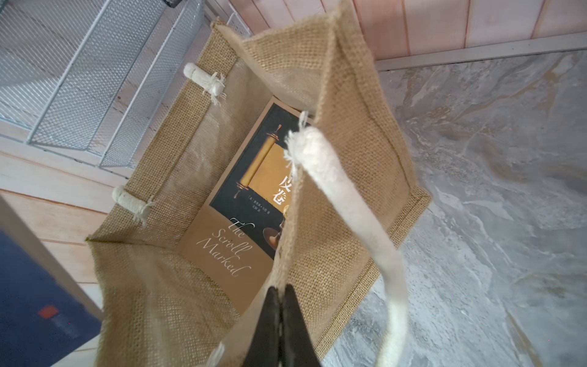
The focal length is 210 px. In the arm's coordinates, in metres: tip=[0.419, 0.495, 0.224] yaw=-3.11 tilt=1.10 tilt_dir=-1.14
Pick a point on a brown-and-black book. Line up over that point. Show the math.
Brown-and-black book: at (234, 242)
Where the gripper would land: (389, 301)
Offset right in the image ≈ -0.123 m
Offset up in the image ≈ 0.054 m
Image right, in the arm's axes = (cos(yaw), sin(yaw)) = (cos(-3.11), sin(-3.11)) = (-1.000, -0.032)
Image up, in the arm's axes = (-sin(yaw), cos(yaw)) = (0.032, -1.000)
Move = offset right * image right + offset up * image up = -0.123 * (-1.000, -0.032) + 0.054 * (0.032, -1.000) = (0.125, -0.050) m
Goal = tip + move = (0.419, 0.495) + (0.125, -0.050) = (0.544, 0.445) m
Distance to move = sqrt(0.125^2 + (-0.050)^2) = 0.135 m
Lined up before moving (within 0.02 m)? 0.135 >= 0.02, so no
